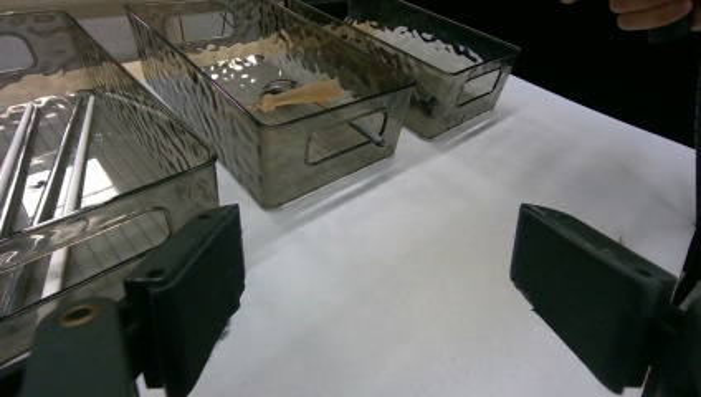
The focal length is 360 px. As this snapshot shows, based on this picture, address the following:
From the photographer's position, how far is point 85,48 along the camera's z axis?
310 mm

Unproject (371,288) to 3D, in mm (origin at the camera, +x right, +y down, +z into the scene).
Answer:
(15, 60, 238)

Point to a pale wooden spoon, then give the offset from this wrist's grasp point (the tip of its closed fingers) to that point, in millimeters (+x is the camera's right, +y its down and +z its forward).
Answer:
(300, 93), offset (-58, -109, 238)

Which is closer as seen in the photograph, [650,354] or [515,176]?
[650,354]

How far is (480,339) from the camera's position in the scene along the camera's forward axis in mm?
221

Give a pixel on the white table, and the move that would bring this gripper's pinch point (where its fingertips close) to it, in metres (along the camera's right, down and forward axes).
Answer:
(430, 273), offset (0.047, 0.047, 0.142)

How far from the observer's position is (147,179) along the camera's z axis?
0.915 feet

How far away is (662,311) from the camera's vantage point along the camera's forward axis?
0.062 meters

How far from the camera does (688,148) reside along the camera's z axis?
1.529 ft

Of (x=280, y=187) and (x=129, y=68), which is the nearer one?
(x=280, y=187)

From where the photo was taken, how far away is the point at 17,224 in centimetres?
23.3

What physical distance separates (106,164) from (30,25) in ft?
0.461

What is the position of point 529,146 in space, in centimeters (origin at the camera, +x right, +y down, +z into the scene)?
(20.7, -5.9, 40.8)

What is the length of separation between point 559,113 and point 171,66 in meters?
0.479

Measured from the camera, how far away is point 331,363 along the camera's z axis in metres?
0.199

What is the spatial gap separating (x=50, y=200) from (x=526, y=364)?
333mm

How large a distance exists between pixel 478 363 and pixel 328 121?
0.599ft

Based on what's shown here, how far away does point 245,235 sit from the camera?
0.257 metres

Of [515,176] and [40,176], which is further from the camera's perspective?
[515,176]
